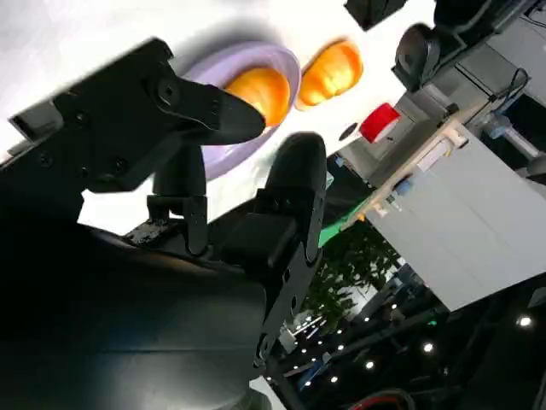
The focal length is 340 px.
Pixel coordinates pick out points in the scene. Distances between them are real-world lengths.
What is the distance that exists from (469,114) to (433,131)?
0.20 meters

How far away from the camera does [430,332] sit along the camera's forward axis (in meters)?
4.40

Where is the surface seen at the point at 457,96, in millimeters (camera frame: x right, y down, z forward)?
(1173, -711, 2110)

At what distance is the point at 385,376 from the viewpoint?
4.48 m

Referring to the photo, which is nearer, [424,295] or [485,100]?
[485,100]

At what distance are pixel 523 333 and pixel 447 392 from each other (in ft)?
3.09

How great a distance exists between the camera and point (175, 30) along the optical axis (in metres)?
0.24

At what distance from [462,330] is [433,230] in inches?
91.67

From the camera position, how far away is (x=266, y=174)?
633 millimetres

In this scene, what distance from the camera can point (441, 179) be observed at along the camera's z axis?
7.341ft

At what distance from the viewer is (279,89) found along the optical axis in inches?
13.58

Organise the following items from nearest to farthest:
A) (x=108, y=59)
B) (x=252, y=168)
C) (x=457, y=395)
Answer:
(x=108, y=59) → (x=252, y=168) → (x=457, y=395)

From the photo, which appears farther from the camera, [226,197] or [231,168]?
[226,197]

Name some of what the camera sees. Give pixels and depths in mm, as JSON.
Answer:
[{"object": "bread", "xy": [260, 90], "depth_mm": 331}, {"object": "plate", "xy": [275, 58], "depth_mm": 339}]

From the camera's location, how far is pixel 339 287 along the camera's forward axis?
4.15 m

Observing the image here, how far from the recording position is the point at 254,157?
533mm

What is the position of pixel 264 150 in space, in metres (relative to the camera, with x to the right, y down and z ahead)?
(-0.015, -0.092, 0.535)

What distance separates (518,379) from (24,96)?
4093 mm
